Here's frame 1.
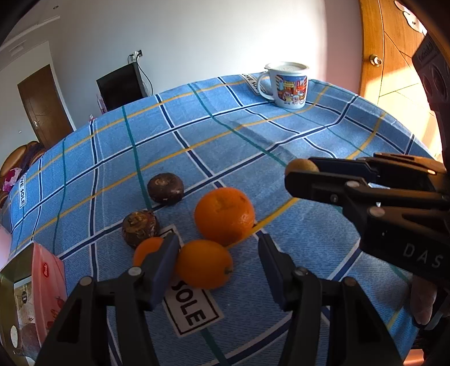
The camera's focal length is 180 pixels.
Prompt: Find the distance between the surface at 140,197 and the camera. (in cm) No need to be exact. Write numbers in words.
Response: nineteen centimetres

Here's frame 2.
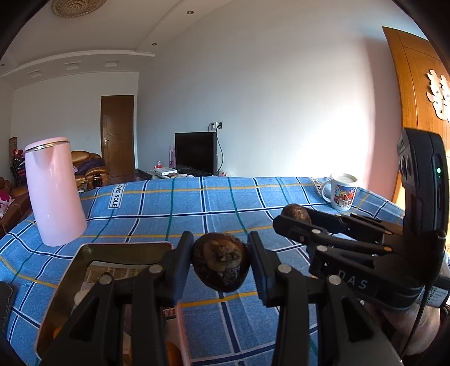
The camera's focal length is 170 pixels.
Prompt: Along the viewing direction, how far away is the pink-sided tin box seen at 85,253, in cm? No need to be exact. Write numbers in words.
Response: nineteen centimetres

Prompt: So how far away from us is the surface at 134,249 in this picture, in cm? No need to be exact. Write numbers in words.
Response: twenty-two centimetres

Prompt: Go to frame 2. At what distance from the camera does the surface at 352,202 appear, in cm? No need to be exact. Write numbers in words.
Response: forty-four centimetres

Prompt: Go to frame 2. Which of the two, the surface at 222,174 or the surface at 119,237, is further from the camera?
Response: the surface at 222,174

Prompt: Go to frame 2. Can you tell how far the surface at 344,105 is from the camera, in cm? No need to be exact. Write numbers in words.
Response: eighty-five centimetres

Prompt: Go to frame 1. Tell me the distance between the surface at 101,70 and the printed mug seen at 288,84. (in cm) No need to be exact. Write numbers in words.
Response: two hundred thirty-three centimetres

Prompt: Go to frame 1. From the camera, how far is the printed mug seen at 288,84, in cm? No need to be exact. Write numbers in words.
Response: thirty centimetres

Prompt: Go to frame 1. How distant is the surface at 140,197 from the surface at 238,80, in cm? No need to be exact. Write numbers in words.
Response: thirty-six centimetres

